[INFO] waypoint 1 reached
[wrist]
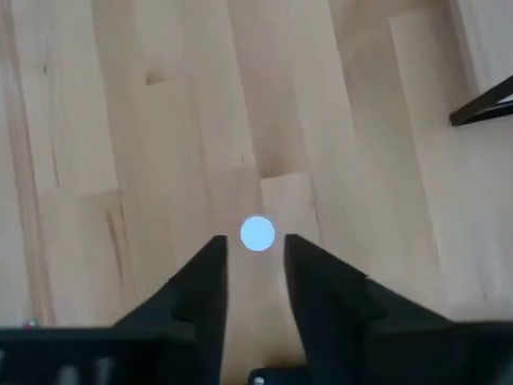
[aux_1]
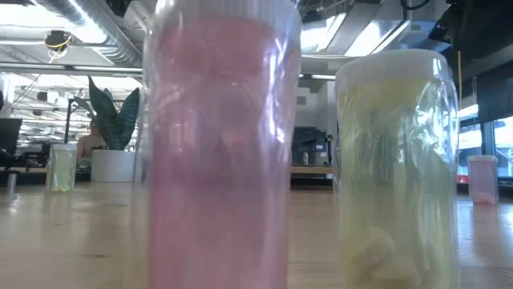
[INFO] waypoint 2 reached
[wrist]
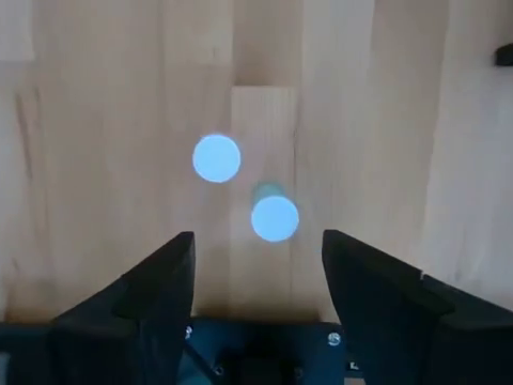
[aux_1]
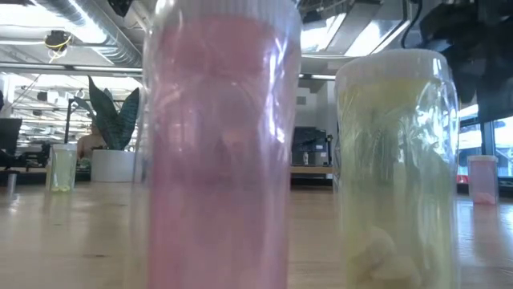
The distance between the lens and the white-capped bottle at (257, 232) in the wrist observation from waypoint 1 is 10.4 inches.
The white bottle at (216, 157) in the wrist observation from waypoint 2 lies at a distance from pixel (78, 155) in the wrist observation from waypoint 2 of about 5.0 inches.
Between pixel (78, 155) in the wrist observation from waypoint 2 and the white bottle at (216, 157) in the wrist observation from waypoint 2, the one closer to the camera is the white bottle at (216, 157) in the wrist observation from waypoint 2.
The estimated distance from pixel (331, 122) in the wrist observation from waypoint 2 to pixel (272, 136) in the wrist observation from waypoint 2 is 1.6 inches.
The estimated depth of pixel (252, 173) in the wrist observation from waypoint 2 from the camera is 9.9 inches.
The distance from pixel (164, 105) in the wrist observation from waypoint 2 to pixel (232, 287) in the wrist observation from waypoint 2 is 5.7 inches.
